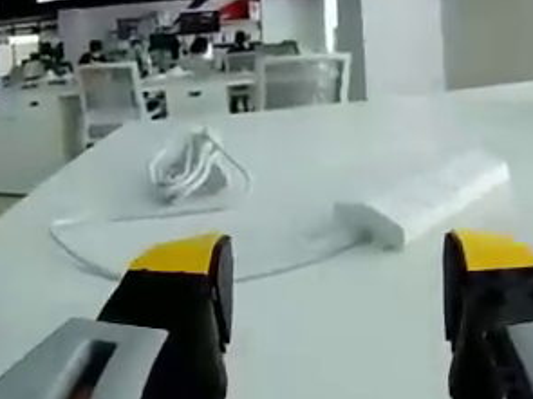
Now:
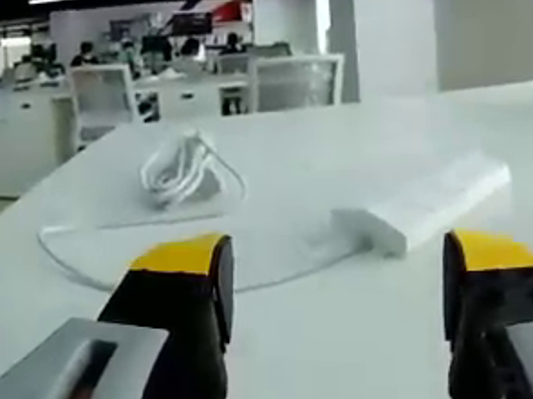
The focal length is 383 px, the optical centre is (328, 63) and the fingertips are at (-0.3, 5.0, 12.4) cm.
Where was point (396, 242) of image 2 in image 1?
[395, 236]
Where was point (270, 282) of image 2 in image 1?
[272, 271]
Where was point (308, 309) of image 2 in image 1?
[307, 298]
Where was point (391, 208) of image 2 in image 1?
[390, 202]
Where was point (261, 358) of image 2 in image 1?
[260, 355]
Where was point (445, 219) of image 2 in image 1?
[443, 214]
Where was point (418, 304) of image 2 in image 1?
[416, 297]
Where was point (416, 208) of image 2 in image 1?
[414, 202]
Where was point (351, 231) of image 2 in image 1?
[351, 225]
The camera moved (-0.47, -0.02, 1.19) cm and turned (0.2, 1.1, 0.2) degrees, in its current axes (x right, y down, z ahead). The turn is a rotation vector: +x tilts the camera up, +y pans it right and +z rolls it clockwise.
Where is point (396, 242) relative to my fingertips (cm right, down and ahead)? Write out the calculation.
Same point in image 1: (395, 236)
Lens distortion: too large to triangulate
Estimated depth ≈ 29.1 cm
Right of the camera ≈ 5.7 cm
Down from the camera ≈ 15.0 cm
Offset = (right, down, depth) - fingertips = (5.7, 15.0, 29.1) - (-0.3, 5.0, 12.4) = (6.0, 10.0, 16.7) cm
Would closing now pinch that exact spot? no
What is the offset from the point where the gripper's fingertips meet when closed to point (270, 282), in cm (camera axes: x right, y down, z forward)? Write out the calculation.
Same point in image 1: (272, 271)
Lens distortion: too large to triangulate
Estimated depth ≈ 25.9 cm
Right of the camera ≈ -4.5 cm
Down from the camera ≈ 16.9 cm
Offset = (right, down, depth) - fingertips = (-4.5, 16.9, 25.9) - (-0.3, 5.0, 12.4) = (-4.2, 11.9, 13.5) cm
Would closing now pinch that exact spot? no
